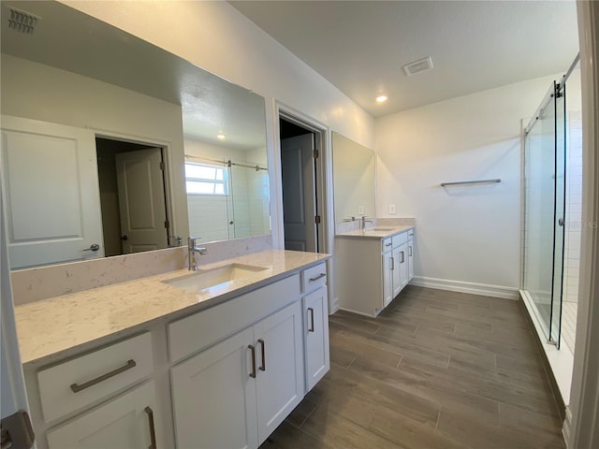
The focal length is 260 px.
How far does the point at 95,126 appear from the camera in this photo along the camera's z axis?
1.13 metres

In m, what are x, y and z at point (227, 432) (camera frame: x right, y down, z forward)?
(-0.28, 0.83, 1.01)

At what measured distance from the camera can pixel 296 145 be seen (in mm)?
2824

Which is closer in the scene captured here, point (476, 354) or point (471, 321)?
point (476, 354)

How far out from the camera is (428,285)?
11.7ft

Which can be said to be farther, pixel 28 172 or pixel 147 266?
pixel 147 266

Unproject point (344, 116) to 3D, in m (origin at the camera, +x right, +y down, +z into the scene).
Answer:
(0.53, -1.27, 3.00)

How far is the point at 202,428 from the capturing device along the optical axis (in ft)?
3.05

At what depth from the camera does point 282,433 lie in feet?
4.45

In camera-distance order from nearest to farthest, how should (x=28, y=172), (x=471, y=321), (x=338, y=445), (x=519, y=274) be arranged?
1. (x=28, y=172)
2. (x=338, y=445)
3. (x=471, y=321)
4. (x=519, y=274)

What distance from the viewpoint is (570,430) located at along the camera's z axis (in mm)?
1124

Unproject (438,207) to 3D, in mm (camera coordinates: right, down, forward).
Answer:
(1864, -232, 3432)

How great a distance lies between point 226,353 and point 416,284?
3.28m

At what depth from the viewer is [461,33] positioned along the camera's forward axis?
196 centimetres

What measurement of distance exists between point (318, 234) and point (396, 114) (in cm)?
221

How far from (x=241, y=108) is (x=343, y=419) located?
2.01 m

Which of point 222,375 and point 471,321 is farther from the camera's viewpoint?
point 471,321

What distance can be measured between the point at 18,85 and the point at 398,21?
2.15m

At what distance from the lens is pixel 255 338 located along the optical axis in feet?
3.72

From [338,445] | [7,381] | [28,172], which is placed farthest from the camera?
[338,445]

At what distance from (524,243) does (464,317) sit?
4.02ft

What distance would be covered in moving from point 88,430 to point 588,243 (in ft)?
5.67

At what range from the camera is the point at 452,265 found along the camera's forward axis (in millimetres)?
3387
